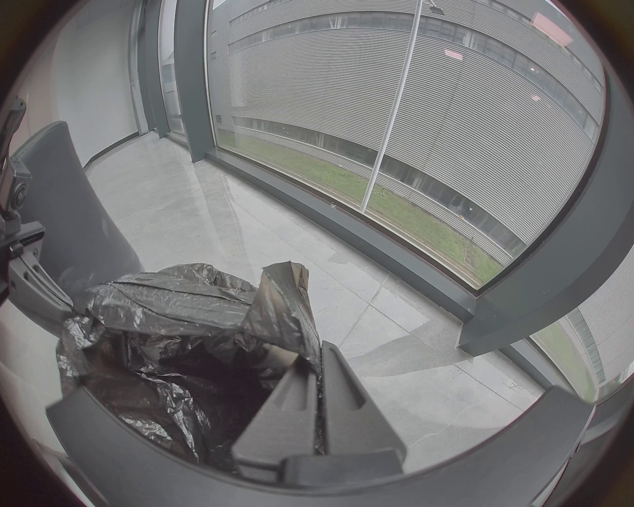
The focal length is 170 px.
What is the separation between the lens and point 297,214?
1.761 feet

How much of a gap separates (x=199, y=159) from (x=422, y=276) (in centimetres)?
118.2

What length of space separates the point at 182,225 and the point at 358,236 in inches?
21.84

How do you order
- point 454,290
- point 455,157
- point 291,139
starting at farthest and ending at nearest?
point 291,139
point 454,290
point 455,157

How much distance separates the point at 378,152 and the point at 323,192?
0.218 meters

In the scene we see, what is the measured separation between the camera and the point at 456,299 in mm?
341

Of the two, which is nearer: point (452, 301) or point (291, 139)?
point (452, 301)

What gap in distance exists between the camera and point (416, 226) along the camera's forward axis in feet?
1.310

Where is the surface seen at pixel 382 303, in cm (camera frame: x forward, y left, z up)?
(37.7, -15.4, -11.2)

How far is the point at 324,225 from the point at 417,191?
26.9 cm

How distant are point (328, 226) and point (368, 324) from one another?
285mm

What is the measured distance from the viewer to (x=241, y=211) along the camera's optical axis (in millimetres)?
530

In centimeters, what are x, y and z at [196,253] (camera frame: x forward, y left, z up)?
(41.4, 32.9, 0.3)

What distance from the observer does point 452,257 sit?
0.368 m

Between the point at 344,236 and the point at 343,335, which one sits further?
the point at 344,236

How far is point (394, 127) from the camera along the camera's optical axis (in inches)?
11.95

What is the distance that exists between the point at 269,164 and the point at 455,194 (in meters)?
0.636

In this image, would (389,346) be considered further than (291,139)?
No

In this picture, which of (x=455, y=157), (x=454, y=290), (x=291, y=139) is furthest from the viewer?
(x=291, y=139)

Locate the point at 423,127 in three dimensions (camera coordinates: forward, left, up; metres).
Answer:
(0.265, -0.222, 0.263)

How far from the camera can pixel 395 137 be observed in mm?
318

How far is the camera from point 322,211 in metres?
0.492

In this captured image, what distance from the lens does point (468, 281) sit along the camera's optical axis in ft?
1.184
